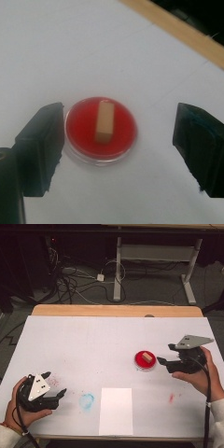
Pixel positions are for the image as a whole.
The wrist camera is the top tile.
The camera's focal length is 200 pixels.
Input: Not the pixel distance, the real one: how far is the spot at pixel (16, 93) from the small wooden block at (104, 122)? Reply in plain English.
Output: About 121 mm apart.
Input: What's the distance to the small wooden block at (104, 122) from the camera position? Reply in plain English.
Output: Depth: 193 mm.
Input: what depth is the spot at pixel (117, 168) at
Reply in plain English.
Output: 209 mm.
Input: Distance from camera: which is greater, the spot at pixel (166, 52) or the spot at pixel (60, 71)? Reply in plain English.
Output: The spot at pixel (166, 52) is deeper.
